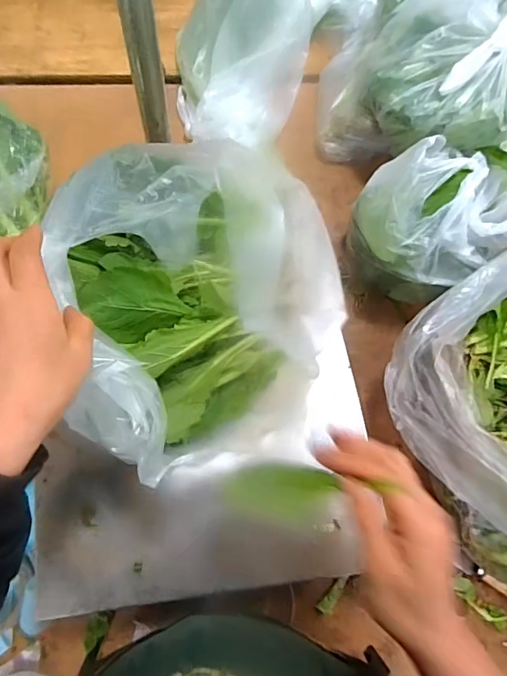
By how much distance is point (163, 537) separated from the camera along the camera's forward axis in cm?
49.0

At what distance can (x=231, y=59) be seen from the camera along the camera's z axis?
74.1 cm

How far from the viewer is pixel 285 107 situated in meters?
0.79

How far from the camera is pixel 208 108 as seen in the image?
74.1cm

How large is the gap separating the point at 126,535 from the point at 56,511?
82 mm

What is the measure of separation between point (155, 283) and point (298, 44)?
53.0 cm

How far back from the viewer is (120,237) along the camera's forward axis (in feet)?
1.57

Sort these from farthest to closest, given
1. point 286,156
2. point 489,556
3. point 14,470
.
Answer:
point 286,156 > point 489,556 > point 14,470

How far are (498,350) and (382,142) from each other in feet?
1.26

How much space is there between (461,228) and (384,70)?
266 millimetres

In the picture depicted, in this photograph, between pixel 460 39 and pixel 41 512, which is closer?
pixel 41 512

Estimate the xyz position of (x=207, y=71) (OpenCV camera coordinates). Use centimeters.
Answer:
(-7.7, -42.2, 74.7)

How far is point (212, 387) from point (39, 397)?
0.21 m

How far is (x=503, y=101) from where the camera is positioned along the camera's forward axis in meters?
0.67

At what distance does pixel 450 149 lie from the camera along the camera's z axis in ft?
2.32

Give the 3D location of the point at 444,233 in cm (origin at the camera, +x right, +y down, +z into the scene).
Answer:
(23.7, -13.1, 61.9)

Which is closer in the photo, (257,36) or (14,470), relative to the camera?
(14,470)

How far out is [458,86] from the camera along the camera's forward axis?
0.67 metres

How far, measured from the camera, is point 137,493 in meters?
0.50

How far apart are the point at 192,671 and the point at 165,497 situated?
0.586 feet

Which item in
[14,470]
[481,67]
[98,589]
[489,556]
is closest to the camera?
[14,470]

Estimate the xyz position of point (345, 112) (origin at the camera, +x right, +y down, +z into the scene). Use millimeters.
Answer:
(148, -371, 796)

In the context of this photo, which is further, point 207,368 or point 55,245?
point 207,368
